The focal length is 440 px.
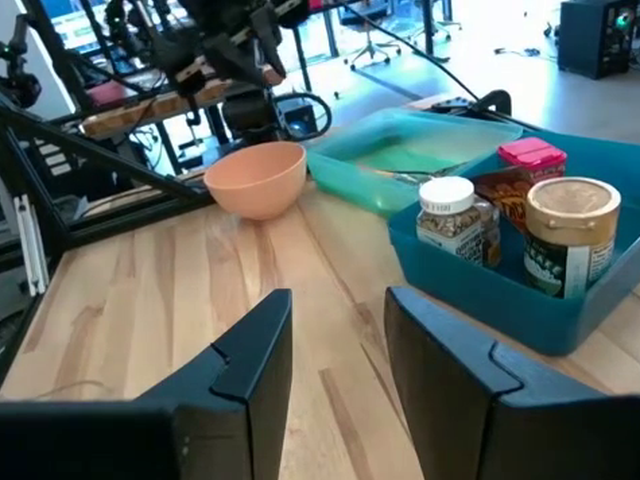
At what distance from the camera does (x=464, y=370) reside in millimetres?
66

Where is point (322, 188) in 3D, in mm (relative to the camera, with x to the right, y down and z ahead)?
(3, -78, 662)

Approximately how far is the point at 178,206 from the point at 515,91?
10.977 ft

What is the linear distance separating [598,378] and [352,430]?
18.3 centimetres

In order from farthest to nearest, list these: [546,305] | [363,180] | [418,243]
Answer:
[363,180] > [418,243] > [546,305]

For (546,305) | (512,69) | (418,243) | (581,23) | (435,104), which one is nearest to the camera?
(546,305)

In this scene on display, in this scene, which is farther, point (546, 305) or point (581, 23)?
point (581, 23)

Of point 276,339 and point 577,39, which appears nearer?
point 276,339

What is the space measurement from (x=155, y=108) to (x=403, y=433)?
166.6 centimetres

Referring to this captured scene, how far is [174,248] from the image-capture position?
2.029 ft

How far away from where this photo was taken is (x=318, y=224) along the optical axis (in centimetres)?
59.0

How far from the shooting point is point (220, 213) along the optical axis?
2.250ft

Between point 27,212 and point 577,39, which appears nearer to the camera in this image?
point 27,212

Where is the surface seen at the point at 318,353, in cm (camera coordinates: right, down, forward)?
(-0.2, 10.2, 39.7)

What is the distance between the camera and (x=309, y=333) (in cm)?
42.1

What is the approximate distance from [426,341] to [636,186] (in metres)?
0.494

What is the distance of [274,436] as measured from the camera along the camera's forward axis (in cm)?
8.1

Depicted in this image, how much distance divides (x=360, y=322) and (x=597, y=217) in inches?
8.39

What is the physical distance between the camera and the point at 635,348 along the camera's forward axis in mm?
335

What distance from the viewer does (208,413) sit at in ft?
0.141

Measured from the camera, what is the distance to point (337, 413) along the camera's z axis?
342 mm

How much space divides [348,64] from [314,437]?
183.89 inches

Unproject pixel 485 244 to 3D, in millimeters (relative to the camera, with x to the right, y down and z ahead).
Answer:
(146, 4, 393)
